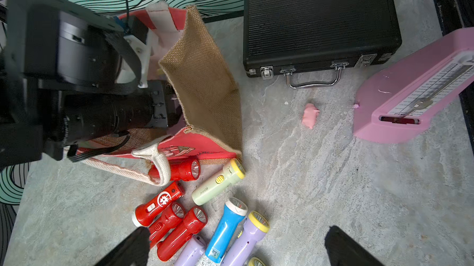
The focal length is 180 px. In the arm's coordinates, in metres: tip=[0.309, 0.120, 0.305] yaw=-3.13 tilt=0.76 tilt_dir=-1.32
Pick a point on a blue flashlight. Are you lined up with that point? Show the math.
Blue flashlight: pixel (235, 209)
Where the gripper would land if lowered straight down: (266, 201)
Error right in the picture: about -0.057 m
Error up in the picture: about -0.012 m
Picture right, in the arm's axes = (cos(yaw), sin(yaw)) = (cos(-3.13), sin(-3.13)) = (-1.000, -0.012)
Picture up, in the arm's axes = (-sin(yaw), cos(yaw)) = (0.012, -1.000)
Move = error right * picture right + error up * picture up = -0.057 * (-1.000, -0.012) + (-0.012) * (0.012, -1.000) = (0.057, 0.013) m
Goal = tip + move = (0.309, 0.120) + (0.057, 0.013) = (0.366, 0.133) m
Distance to move = sqrt(0.057^2 + 0.013^2) = 0.058 m
Lined up (within 0.02 m)? 0.058 >= 0.02, so no
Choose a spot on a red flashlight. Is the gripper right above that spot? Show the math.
Red flashlight: pixel (192, 224)
Where the gripper would land if lowered straight down: (266, 201)
Error right in the picture: about -0.149 m
Error up in the picture: about -0.043 m
Picture right, in the arm's axes = (cos(yaw), sin(yaw)) = (cos(-3.13), sin(-3.13)) = (-1.000, -0.012)
Picture up, in the arm's axes = (-sin(yaw), cos(yaw)) = (0.012, -1.000)
Move = error right * picture right + error up * picture up = -0.149 * (-1.000, -0.012) + (-0.043) * (0.012, -1.000) = (0.148, 0.045) m
Goal = tip + move = (0.309, 0.120) + (0.148, 0.045) = (0.457, 0.165) m
Distance to move = sqrt(0.148^2 + 0.045^2) = 0.155 m
Lined up (within 0.02 m)? 0.155 >= 0.02, so no
